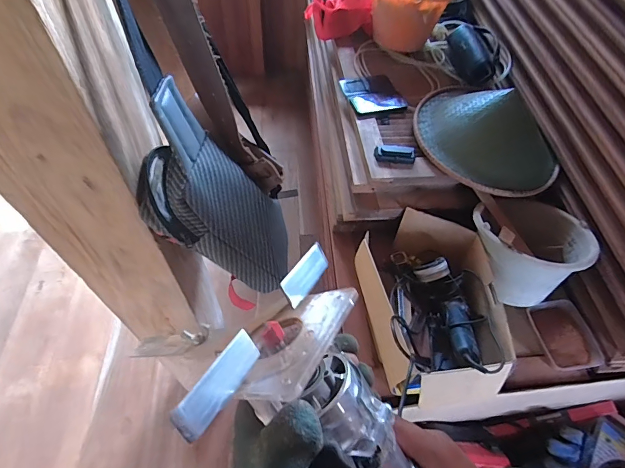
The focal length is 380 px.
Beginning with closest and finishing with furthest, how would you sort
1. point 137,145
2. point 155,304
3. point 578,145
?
point 137,145 < point 155,304 < point 578,145

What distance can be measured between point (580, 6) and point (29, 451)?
2068mm

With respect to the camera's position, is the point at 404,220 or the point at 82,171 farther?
the point at 404,220

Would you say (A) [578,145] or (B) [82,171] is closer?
(B) [82,171]

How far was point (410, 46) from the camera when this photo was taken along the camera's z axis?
1.37 m

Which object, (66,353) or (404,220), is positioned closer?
(404,220)

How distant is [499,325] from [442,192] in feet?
1.49

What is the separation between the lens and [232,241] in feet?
1.75

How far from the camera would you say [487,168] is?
1.07 m

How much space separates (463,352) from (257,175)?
0.57m

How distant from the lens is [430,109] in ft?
3.81

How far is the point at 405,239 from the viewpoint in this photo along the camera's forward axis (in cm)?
108.2

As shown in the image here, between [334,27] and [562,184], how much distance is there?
0.94m

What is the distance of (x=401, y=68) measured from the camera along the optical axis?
1376 mm

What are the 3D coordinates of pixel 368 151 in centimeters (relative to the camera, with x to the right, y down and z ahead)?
(15.5, -22.7, 106.1)

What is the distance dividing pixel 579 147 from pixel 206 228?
3.343 feet

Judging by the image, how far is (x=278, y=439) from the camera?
0.699 ft

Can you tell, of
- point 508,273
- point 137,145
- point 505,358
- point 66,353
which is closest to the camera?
point 137,145

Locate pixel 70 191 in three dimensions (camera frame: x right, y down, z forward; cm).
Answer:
(-28.5, -5.0, 45.3)

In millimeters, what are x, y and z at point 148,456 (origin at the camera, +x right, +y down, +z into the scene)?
(-477, 645, 1116)

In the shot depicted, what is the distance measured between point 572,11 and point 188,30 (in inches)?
49.50

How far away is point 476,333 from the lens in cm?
93.5

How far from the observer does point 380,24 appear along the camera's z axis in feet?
4.42
